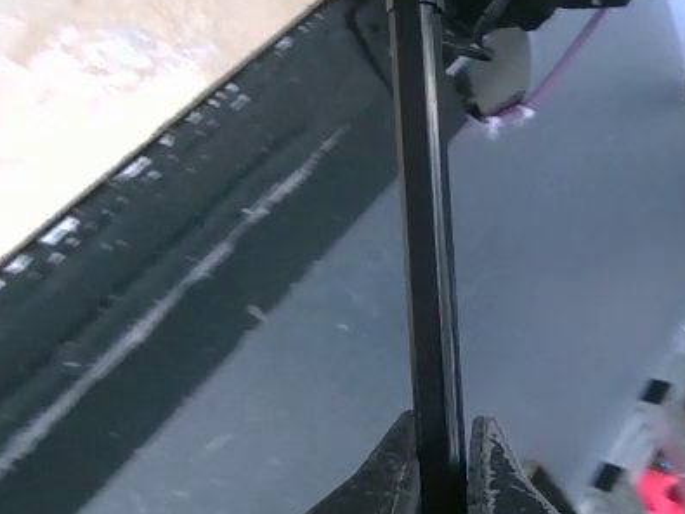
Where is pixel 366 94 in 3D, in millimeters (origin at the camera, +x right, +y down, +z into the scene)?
(17, -101, 478)

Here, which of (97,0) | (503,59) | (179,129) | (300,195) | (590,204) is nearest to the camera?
(97,0)

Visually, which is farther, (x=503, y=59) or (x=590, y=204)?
(x=590, y=204)

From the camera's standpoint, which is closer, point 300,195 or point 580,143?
point 300,195

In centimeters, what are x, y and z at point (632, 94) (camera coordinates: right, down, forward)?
(26.9, -15.3, 66.8)

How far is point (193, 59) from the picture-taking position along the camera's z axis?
1.356 ft

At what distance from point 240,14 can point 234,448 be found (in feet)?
0.79

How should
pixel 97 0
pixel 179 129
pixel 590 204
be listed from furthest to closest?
1. pixel 590 204
2. pixel 179 129
3. pixel 97 0

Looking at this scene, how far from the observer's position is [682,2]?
2.315ft

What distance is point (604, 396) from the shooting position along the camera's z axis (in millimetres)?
693

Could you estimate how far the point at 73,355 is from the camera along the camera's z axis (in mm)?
386

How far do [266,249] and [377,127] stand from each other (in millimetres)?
109

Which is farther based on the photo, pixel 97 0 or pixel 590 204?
pixel 590 204

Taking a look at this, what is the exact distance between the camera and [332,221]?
18.50 inches

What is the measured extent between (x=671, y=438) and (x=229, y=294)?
0.56 m

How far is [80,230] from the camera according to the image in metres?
0.38

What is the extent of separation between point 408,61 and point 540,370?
1.812 ft

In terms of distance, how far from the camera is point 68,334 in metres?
0.38

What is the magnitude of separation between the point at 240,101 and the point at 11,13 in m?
0.11

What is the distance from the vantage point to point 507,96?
546mm

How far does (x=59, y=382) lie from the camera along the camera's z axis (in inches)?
15.09

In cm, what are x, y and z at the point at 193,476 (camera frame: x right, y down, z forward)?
(-8.0, 12.2, 43.0)
